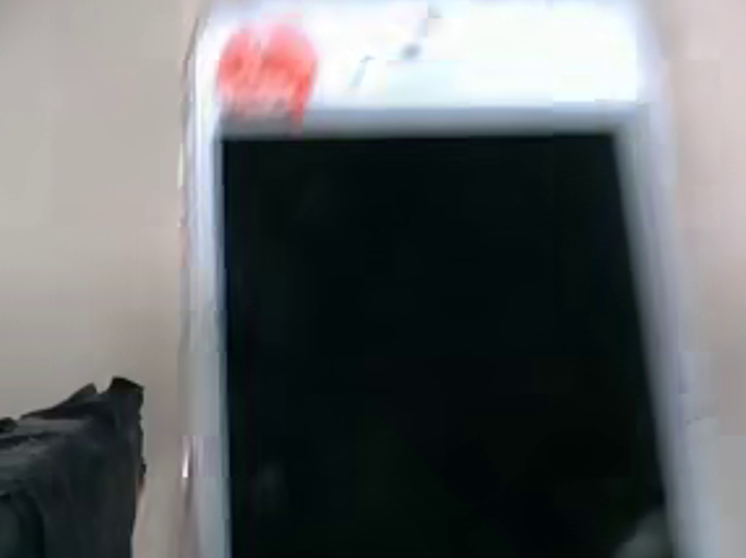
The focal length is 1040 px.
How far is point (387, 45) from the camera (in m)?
0.133
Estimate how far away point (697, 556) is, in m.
0.120
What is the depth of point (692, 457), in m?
0.124
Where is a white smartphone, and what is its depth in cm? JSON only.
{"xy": [361, 144], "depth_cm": 12.9}
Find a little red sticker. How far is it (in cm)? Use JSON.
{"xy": [267, 63], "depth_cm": 13.1}
